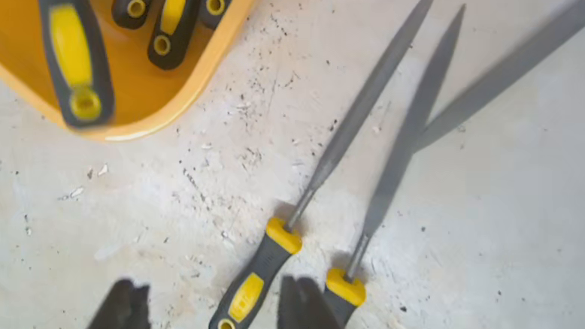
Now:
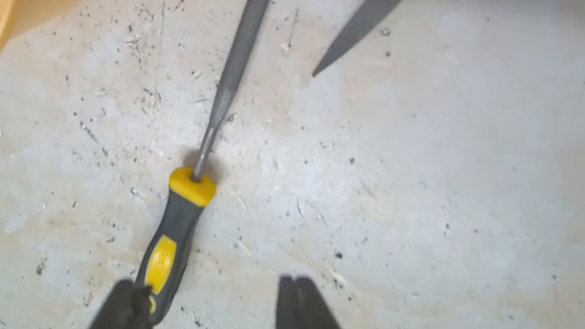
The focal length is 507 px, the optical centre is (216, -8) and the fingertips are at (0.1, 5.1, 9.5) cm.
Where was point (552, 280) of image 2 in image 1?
out of view
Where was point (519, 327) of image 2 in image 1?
out of view
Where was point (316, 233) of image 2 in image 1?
[385, 288]
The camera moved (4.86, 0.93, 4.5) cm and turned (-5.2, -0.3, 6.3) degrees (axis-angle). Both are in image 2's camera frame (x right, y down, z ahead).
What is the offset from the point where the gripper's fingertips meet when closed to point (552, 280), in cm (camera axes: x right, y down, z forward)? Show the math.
In image 1: out of view, so can't triangulate
Estimated depth ~ 15.1 cm
Right of the camera ~ 10.1 cm
Down from the camera ~ 8.0 cm
From the fingertips = (right, down, depth) - fingertips = (10.1, 8.0, 15.1) - (0.1, 5.1, 9.5) = (10.0, 2.9, 5.6) cm
Between the fingers? no
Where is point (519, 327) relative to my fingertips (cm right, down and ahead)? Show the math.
In image 1: out of view, so can't triangulate
Estimated depth ~ 15.7 cm
Right of the camera ~ 9.4 cm
Down from the camera ~ 9.7 cm
From the fingertips = (right, down, depth) - fingertips = (9.4, 9.7, 15.7) - (0.1, 5.1, 9.5) = (9.3, 4.6, 6.2) cm
Between the fingers? no
